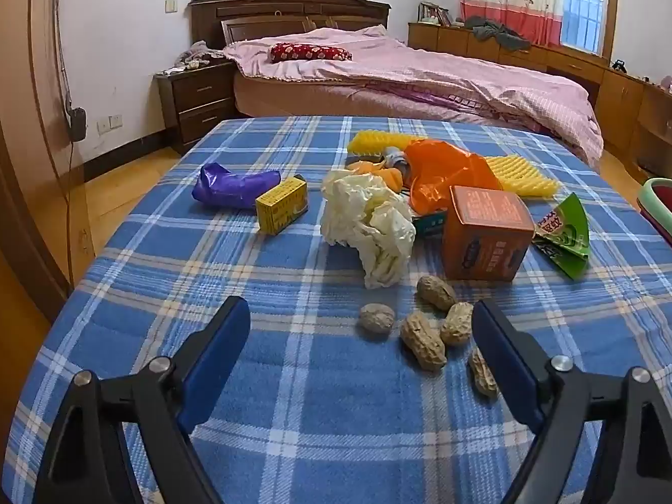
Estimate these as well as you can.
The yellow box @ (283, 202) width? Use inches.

1.2

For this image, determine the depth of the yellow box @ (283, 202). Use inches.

8.5

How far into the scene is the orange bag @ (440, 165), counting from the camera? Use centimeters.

21.5

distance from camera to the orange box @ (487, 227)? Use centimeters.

16.5

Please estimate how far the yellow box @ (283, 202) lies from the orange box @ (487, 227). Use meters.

0.137

